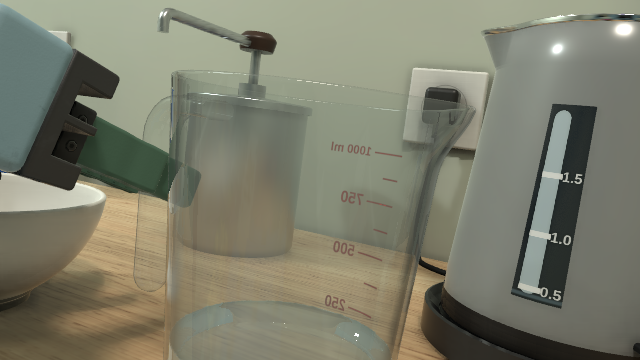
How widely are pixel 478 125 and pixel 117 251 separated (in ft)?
1.256

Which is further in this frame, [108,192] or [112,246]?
[108,192]

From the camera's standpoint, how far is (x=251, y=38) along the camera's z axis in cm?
50.7

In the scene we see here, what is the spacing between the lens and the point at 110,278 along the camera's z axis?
1.269 ft

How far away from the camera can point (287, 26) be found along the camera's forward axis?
2.164ft

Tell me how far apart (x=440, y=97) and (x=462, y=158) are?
7.5cm

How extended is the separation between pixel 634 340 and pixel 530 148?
0.115 m

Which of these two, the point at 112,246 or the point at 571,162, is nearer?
the point at 571,162

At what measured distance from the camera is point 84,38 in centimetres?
81.5

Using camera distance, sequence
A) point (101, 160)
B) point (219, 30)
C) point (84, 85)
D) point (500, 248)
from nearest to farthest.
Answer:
point (84, 85)
point (101, 160)
point (500, 248)
point (219, 30)

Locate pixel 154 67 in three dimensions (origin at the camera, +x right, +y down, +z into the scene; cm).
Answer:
(-24.2, -16.4, 75.6)

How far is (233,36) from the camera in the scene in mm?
482

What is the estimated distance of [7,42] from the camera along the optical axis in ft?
0.521

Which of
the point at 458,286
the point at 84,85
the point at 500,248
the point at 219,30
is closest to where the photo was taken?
the point at 84,85

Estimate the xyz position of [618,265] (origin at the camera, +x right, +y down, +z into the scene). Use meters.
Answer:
(0.157, 0.045, 0.272)

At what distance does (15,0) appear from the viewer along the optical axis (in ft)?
2.893

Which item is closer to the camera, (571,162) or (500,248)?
(571,162)

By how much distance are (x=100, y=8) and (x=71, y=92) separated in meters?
0.709

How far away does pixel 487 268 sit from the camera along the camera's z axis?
12.21 inches

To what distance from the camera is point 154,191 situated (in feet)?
0.808

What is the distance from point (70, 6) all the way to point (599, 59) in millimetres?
803

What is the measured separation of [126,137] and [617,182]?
9.77 inches

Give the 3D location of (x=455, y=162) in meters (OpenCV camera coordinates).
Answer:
(0.151, -0.019, 0.575)
